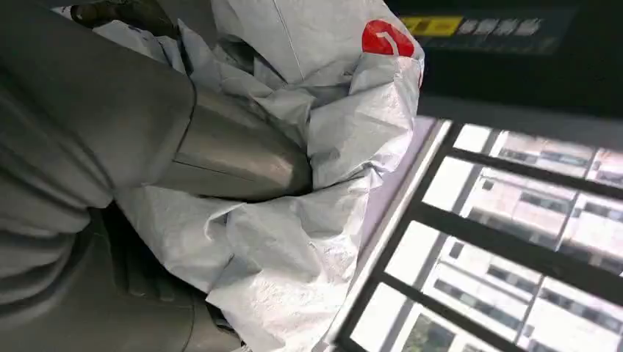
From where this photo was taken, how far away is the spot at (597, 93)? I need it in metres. about 0.167 m
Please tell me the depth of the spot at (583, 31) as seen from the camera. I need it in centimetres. about 18.7 cm
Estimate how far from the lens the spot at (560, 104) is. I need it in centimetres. about 17.3 cm
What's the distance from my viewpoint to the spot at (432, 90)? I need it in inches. about 8.6 in
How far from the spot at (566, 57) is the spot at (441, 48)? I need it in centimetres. about 7.6 cm
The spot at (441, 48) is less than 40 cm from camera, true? yes
